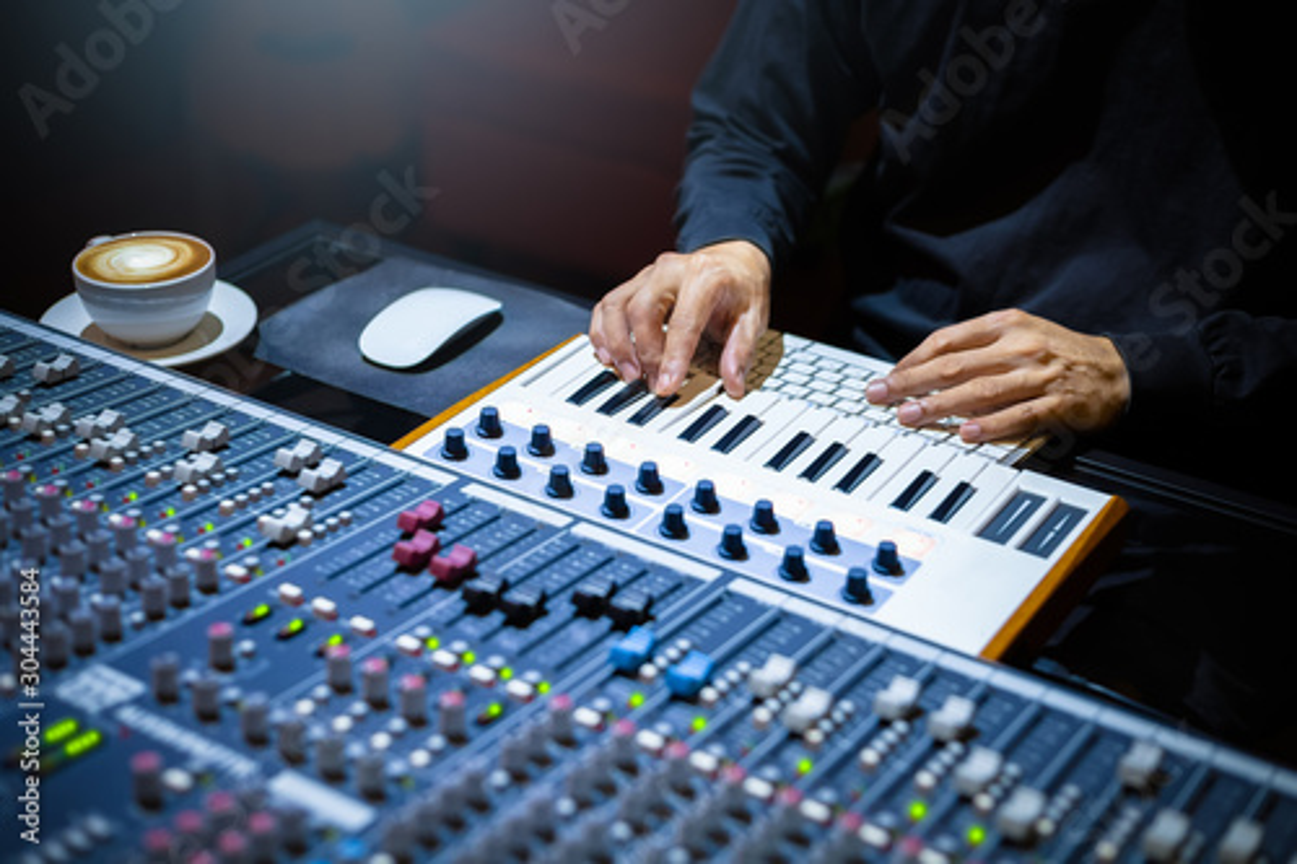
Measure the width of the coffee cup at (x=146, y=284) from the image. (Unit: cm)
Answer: About 9.0cm.
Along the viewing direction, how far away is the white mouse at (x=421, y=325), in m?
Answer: About 1.370m.
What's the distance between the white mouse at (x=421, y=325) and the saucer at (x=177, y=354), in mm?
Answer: About 162mm.
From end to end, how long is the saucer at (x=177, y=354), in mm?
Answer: About 144mm.
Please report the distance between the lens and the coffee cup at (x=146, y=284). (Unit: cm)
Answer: About 130.1cm.
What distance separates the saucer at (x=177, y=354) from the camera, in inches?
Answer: About 52.4in.
